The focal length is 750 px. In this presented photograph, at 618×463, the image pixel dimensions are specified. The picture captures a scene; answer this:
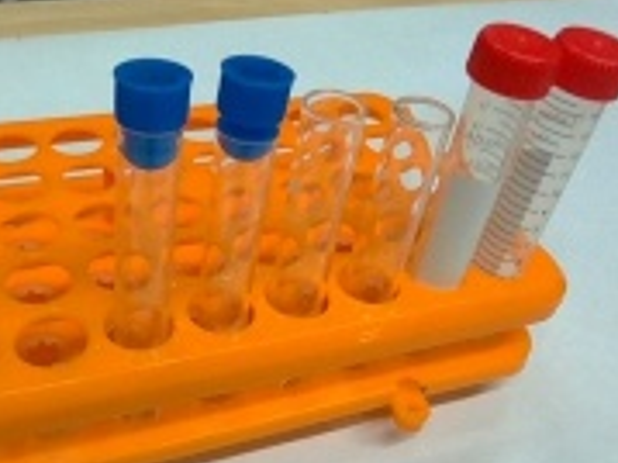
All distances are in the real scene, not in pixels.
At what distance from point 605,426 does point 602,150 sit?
190 mm

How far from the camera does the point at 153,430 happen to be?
0.202 meters

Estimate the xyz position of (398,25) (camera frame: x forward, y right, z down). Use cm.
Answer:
(49.6, 5.8, -13.6)

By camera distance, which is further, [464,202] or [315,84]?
[315,84]

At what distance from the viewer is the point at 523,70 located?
18.1cm

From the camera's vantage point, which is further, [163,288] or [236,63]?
[163,288]

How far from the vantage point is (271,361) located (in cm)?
20.2

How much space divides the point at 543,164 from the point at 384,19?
31.7 centimetres

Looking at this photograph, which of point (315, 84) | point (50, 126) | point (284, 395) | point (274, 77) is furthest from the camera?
point (315, 84)

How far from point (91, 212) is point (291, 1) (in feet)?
1.207

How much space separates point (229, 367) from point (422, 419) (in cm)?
6.8

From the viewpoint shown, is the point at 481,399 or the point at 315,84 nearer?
the point at 481,399

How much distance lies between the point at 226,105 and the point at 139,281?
54mm

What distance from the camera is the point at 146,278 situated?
0.187 m

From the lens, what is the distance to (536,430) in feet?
0.833

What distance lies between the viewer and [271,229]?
9.31 inches

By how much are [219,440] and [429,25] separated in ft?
1.219

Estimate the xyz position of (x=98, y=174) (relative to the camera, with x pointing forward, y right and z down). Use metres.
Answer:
(0.247, -0.071, -0.019)

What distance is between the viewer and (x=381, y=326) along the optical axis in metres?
0.213

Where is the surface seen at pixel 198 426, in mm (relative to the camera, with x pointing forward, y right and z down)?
(207, -31, 53)

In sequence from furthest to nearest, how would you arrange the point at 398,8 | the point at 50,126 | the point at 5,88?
the point at 398,8 → the point at 5,88 → the point at 50,126

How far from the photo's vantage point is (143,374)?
186 mm

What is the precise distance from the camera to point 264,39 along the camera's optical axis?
1.477 ft
